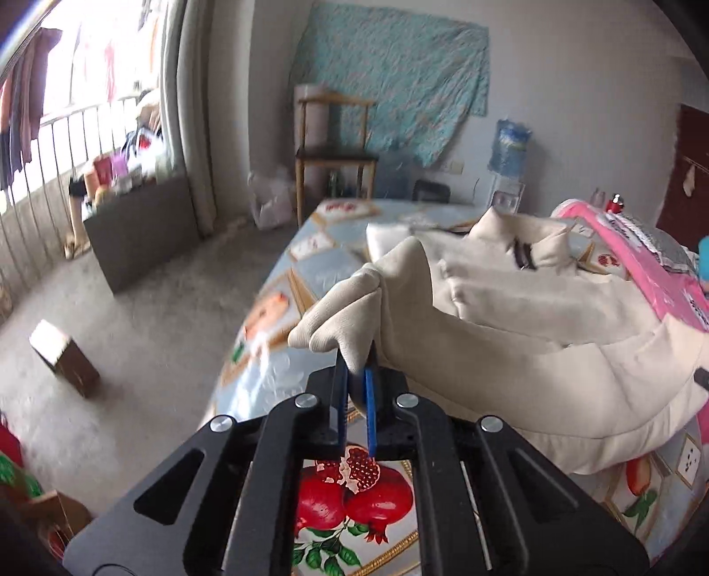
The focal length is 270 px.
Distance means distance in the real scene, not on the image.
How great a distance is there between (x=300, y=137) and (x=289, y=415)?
157.4 cm

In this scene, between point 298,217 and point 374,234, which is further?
point 298,217

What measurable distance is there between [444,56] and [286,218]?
149.8 cm

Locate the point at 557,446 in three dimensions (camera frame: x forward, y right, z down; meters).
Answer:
(0.138, 0.155, 0.125)

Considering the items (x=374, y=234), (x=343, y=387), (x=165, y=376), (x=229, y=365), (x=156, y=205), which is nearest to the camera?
(x=343, y=387)

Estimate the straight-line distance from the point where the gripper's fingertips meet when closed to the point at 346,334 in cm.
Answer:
3.0

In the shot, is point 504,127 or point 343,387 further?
point 504,127

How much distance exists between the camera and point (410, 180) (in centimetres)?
171.1

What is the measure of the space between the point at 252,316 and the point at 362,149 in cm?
131.7

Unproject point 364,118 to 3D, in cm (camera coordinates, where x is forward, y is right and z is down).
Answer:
(133.2, 4.7, -92.9)

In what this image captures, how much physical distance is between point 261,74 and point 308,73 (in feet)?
1.474

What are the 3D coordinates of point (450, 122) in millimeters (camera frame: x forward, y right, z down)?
(1536, 636, -1096)

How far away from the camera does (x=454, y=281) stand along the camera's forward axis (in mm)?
280

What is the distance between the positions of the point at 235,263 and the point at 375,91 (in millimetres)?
1403

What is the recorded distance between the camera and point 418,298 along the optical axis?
0.186 meters

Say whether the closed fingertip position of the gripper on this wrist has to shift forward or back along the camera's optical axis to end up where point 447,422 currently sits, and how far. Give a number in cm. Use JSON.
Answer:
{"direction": "back", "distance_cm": 6.9}

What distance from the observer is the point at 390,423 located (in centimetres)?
6.8

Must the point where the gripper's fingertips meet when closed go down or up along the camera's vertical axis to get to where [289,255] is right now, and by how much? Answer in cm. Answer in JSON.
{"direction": "up", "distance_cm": 7.7}

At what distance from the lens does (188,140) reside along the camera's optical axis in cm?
99.9

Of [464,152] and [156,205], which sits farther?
[464,152]

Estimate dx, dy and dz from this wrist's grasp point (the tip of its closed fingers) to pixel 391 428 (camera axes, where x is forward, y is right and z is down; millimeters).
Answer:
(-64, 10, 4)

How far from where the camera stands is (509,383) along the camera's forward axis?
17.8 cm

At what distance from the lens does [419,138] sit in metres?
1.644

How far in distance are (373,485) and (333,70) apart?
6.627 ft

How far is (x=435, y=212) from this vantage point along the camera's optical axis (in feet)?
1.699

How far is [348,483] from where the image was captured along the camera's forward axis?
0.466 feet

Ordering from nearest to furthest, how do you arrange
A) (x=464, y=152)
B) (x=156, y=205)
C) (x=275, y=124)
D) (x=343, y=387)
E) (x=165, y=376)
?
(x=343, y=387), (x=165, y=376), (x=156, y=205), (x=275, y=124), (x=464, y=152)
